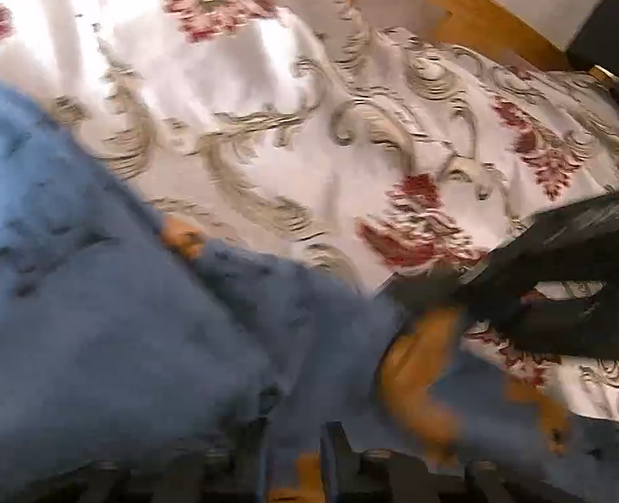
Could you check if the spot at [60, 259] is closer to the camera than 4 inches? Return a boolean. False
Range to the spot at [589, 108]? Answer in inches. 23.2 inches
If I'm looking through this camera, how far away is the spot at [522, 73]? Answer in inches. 24.7 inches
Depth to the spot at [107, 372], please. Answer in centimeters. 11.7 centimeters
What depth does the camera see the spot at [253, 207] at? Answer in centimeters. 25.2 centimeters
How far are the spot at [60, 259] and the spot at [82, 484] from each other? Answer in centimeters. 7.3 centimeters
